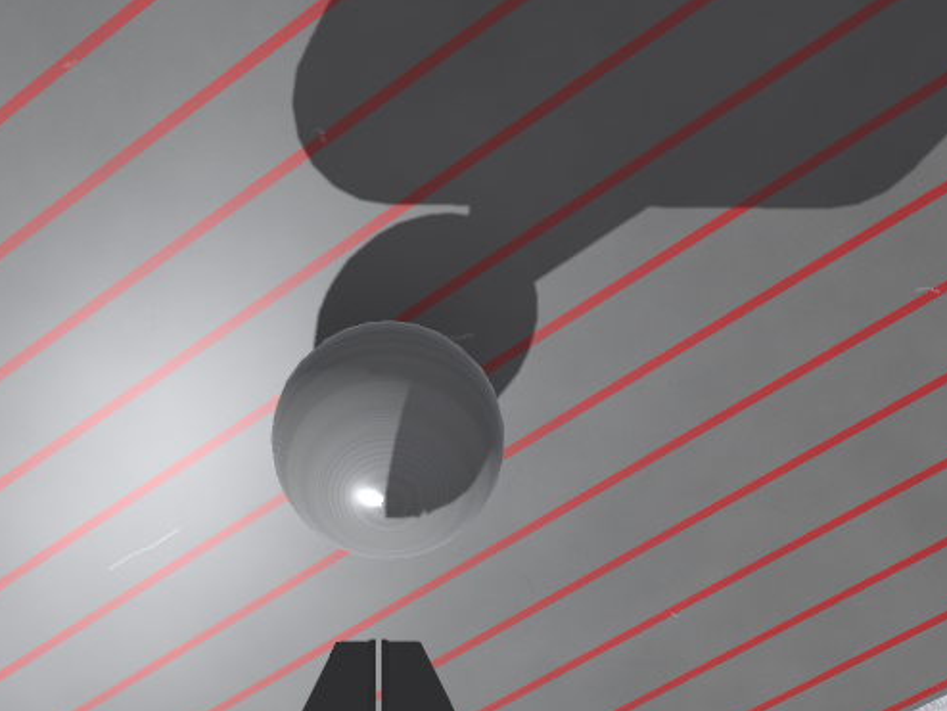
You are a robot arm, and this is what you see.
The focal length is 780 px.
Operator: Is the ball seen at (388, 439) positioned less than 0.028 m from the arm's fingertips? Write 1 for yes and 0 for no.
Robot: 0
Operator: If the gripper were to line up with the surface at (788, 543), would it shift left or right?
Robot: right
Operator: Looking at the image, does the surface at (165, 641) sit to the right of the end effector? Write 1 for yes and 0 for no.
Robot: 0
